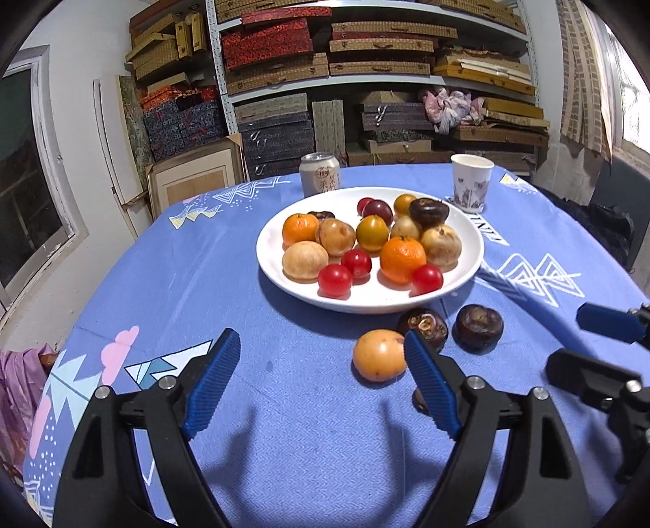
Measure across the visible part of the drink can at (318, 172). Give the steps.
True span ~ 6.5 cm
Edge pixels: (299, 177), (340, 168)
Span in the image = sqrt((340 - 299)**2 + (177 - 168)**2) = 42 px
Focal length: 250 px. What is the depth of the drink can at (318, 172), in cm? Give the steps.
Distance = focal length * true span / span in the image = 250 * 6.5 / 42 = 38.7 cm
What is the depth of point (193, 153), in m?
1.146
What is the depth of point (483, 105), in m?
0.939
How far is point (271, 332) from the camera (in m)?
0.218
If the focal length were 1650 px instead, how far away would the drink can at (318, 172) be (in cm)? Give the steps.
Distance = focal length * true span / span in the image = 1650 * 6.5 / 42 = 255.4 cm
